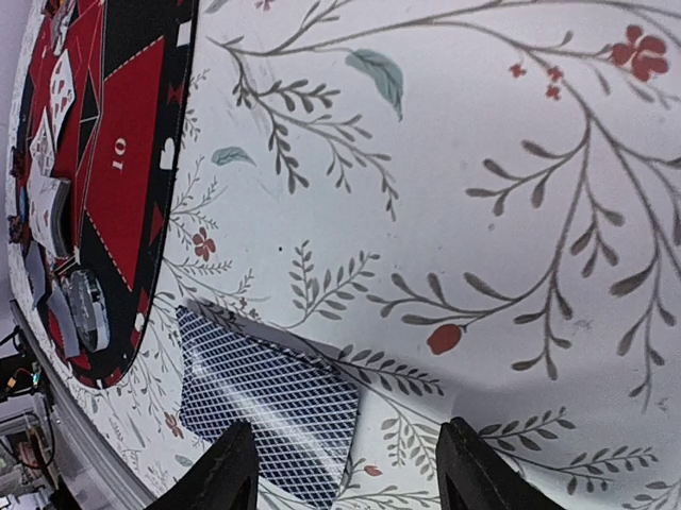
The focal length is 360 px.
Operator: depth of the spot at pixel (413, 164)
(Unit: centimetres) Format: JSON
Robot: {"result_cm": 9.5}
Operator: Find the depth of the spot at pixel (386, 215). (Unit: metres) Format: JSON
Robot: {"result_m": 0.101}
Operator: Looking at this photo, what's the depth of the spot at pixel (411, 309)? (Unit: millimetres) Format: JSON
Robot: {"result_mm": 101}
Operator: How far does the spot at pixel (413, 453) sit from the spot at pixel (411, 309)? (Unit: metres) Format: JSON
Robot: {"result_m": 0.050}
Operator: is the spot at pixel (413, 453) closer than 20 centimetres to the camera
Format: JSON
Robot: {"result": true}
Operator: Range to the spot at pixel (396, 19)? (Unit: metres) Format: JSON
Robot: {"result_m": 0.091}
